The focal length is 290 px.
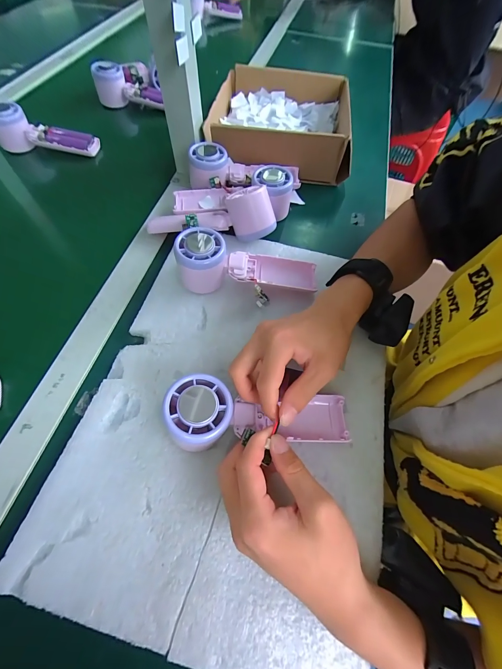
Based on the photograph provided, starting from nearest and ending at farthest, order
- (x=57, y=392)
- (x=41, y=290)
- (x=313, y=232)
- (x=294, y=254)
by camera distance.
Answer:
1. (x=57, y=392)
2. (x=294, y=254)
3. (x=313, y=232)
4. (x=41, y=290)

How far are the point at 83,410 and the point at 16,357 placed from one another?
0.61 m

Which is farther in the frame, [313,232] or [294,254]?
[313,232]

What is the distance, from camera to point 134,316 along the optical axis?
0.33m

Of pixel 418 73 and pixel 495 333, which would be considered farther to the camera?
pixel 418 73

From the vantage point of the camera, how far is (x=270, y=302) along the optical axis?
13.51 inches

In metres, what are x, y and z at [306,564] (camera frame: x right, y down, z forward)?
(0.035, 0.143, 0.179)

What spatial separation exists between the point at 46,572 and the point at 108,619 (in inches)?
2.29

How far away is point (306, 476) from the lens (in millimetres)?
204

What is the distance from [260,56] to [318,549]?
110.5cm

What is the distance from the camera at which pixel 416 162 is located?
1.52 m

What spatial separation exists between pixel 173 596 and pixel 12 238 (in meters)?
0.77

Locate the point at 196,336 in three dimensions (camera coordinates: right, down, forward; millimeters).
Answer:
(-61, 2, 323)

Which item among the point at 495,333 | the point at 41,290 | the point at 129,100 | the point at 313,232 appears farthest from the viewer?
the point at 41,290

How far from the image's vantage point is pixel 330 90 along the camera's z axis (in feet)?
1.75

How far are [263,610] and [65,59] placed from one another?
1084 mm

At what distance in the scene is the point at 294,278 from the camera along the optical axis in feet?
1.18

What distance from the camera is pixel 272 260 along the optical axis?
0.35m

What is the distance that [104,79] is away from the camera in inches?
21.09

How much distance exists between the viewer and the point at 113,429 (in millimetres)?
271

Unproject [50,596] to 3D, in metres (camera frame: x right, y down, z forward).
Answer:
(-0.147, 0.193, 0.213)

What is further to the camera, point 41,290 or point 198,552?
point 41,290

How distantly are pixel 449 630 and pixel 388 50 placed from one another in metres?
1.16
